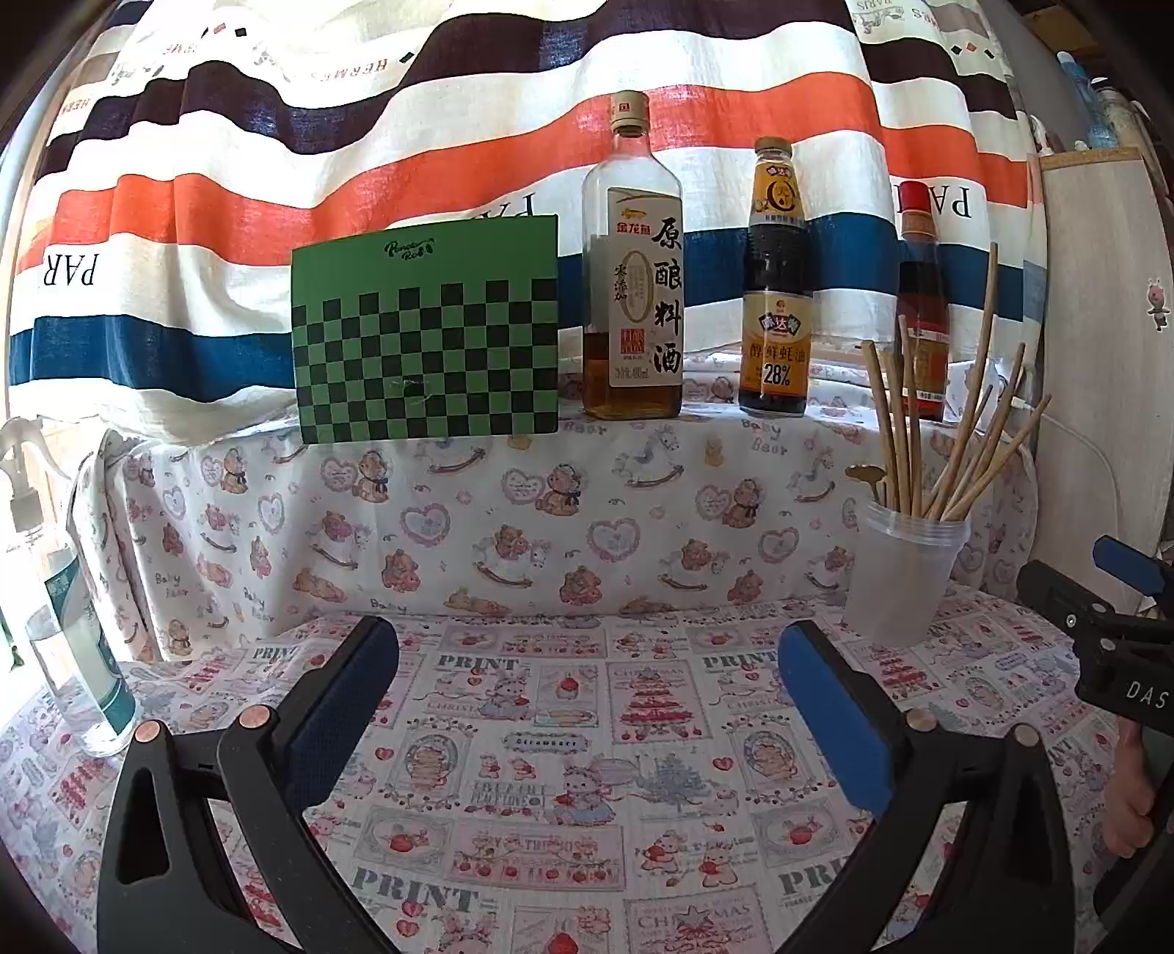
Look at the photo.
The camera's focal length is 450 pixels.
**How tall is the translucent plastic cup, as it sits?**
Its top is 0.094 m up.

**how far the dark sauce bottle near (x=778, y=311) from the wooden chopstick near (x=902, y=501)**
0.169 m

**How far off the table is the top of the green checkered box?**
Its top is 0.263 m up.

